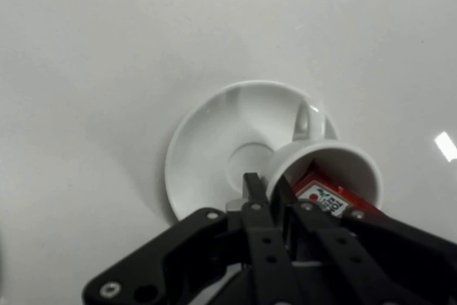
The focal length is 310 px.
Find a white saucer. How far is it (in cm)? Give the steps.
Pixel: (230, 132)
Opposite edges: (171, 204), (279, 83)
Size in the image = √((279 − 171)² + (204 − 83)²) = 162 px
True size ≈ 10.7 cm
Distance from the camera = focal length × true size / size in the image = 310 × 10.7 / 162 = 20.5 cm
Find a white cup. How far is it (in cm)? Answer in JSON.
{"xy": [345, 162], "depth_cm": 17.7}
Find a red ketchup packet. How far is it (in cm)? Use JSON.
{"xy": [317, 189], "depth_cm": 17.4}
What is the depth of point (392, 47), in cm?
21.2
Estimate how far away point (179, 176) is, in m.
0.203
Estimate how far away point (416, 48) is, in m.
0.214
